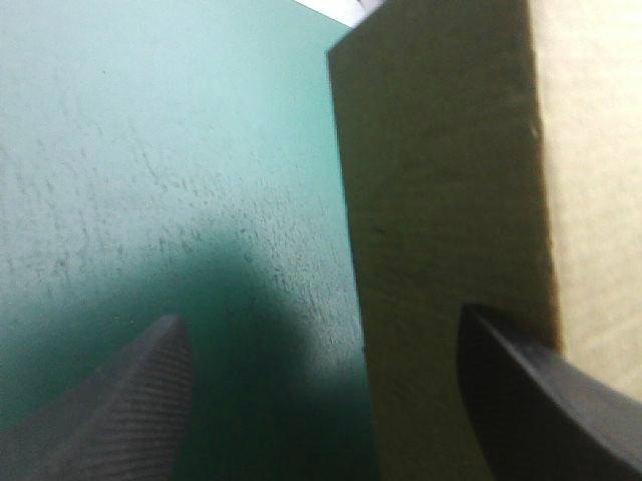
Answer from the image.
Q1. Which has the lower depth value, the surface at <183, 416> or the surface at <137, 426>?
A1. surface at <137, 426>

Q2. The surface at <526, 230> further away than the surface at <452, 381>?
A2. No.

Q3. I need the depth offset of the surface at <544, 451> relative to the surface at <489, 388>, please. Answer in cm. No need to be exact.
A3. -2

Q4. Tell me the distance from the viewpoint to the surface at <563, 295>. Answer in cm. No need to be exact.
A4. 10

